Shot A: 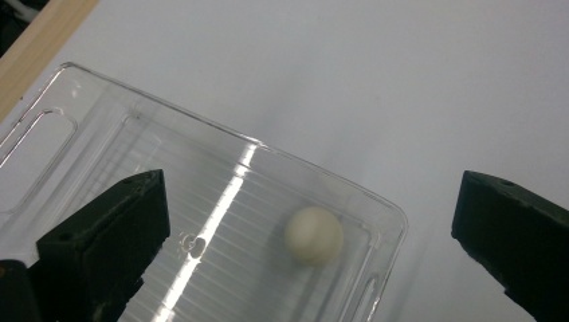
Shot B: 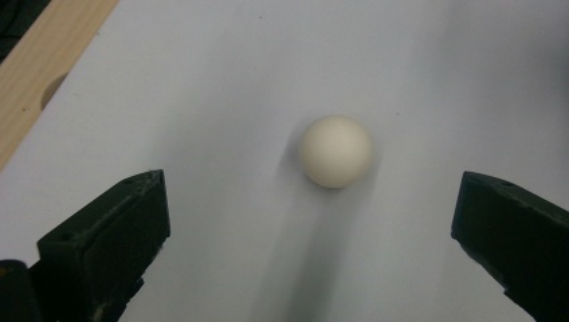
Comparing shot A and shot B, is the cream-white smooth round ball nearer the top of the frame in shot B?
yes
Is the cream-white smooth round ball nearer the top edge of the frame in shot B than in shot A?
yes
